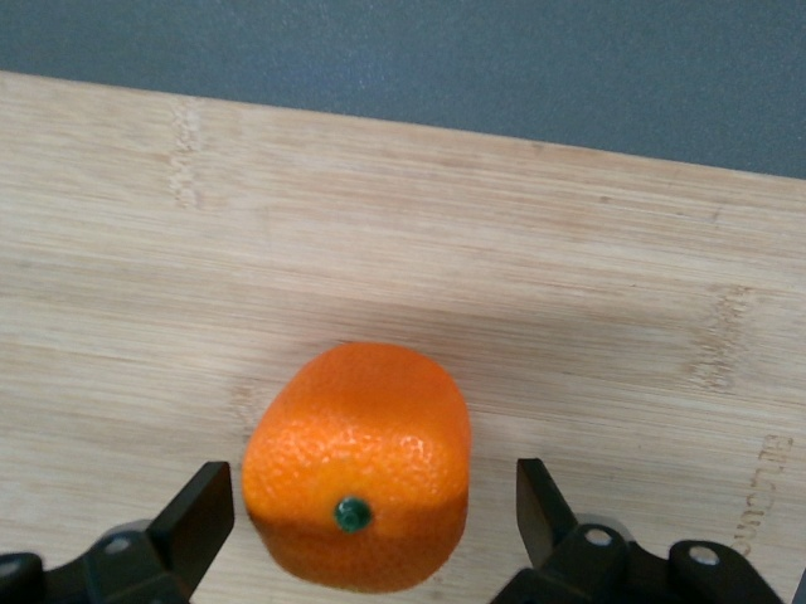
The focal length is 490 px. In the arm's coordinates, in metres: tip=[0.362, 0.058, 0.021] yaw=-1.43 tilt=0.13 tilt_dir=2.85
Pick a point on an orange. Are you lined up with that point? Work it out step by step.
Orange: at (357, 459)
Where the gripper would land: (376, 491)
Gap right in the picture ≈ 0.001 m
Gap up in the picture ≈ 0.034 m
Picture right, in the arm's axes = (cos(yaw), sin(yaw)) = (cos(-1.43), sin(-1.43)) = (0.140, -0.990)
Picture up, in the arm's axes = (-sin(yaw), cos(yaw)) = (0.990, 0.140)
Move = gap right × picture right + gap up × picture up = 0.001 × (0.140, -0.990) + 0.034 × (0.990, 0.140) = (0.034, 0.004) m
Target = tip + move = (0.362, 0.058) + (0.034, 0.004) = (0.396, 0.062) m
Length of the move = √(0.034² + 0.004²) = 0.034 m
Lined up (within 0.02 m)? 0.034 ≥ 0.02, so no
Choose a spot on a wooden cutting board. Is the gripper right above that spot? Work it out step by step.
Wooden cutting board: at (608, 301)
Where the gripper would land: (376, 491)
Gap right in the picture ≈ 0.077 m
Gap up in the picture ≈ 0.062 m
Picture right, in the arm's axes = (cos(yaw), sin(yaw)) = (cos(-1.43), sin(-1.43)) = (0.140, -0.990)
Picture up, in the arm's axes = (-sin(yaw), cos(yaw)) = (0.990, 0.140)
Move = gap right × picture right + gap up × picture up = 0.077 × (0.140, -0.990) + 0.062 × (0.990, 0.140) = (0.072, -0.068) m
Target = tip + move = (0.362, 0.058) + (0.072, -0.068) = (0.434, -0.010) m
Length of the move = √(0.072² + (-0.068)²) = 0.099 m
Lined up (within 0.02 m)? 0.099 ≥ 0.02, so no
